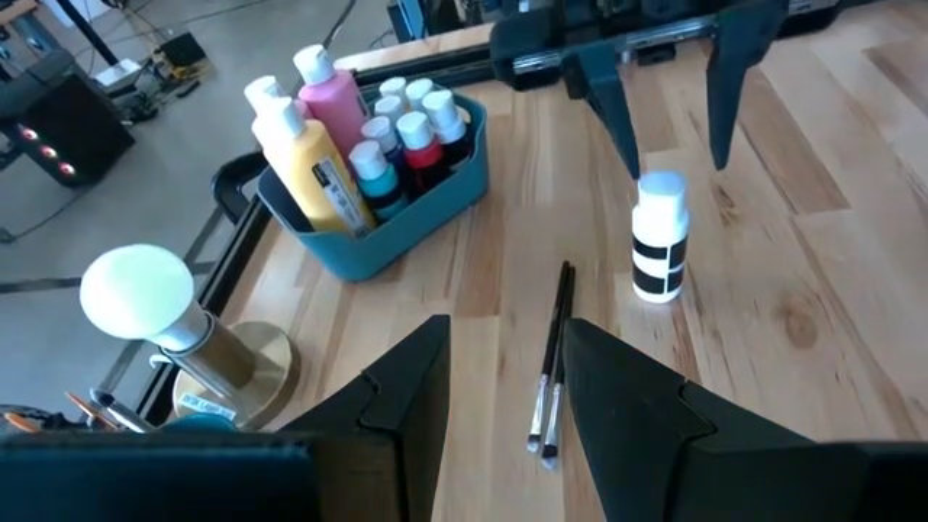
lateral correction for the yellow bottle at (300, 152)	13.2 cm to the left
the pink bottle at (329, 93) target offset from the jaw tips	12.4 cm to the left, 5.6 cm up and 31.4 cm forward
the white-capped bottle at (659, 212) horizontal offset from tool tip	10.3 cm to the right
fingertip approach offset of the yellow bottle at (300, 152)	25.2 cm
camera-to-white-capped bottle at (659, 212) distance	27.8 cm
Euclidean distance to the grey-blue bin at (355, 258) from fingertips	30.9 cm
Own-frame vertical TCP shift toward the yellow bottle at (300, 152)	up
